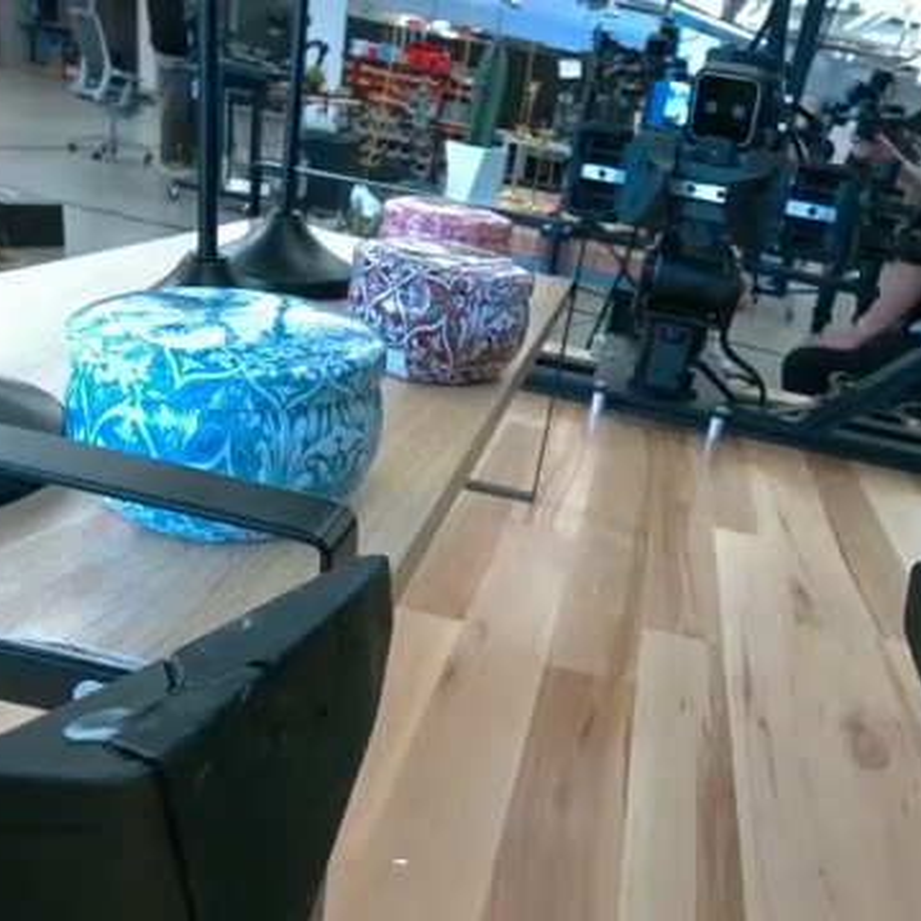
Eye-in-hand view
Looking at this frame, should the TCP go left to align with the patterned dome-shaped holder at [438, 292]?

yes

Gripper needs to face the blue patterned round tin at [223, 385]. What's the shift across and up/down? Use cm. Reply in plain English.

Depth aside, aligning with the blue patterned round tin at [223, 385] needs a move of 8.0 centimetres left and 1.5 centimetres up.

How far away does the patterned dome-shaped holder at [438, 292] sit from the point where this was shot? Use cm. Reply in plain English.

Measured from the camera, the patterned dome-shaped holder at [438, 292] is 26.7 centimetres away.

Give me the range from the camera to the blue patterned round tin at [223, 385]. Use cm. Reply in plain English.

From where the picture was taken, the blue patterned round tin at [223, 385] is about 16.2 centimetres away.

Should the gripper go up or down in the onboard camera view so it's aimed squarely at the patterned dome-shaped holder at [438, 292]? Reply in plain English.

For pointing at the patterned dome-shaped holder at [438, 292], the required shift in the wrist image is up.

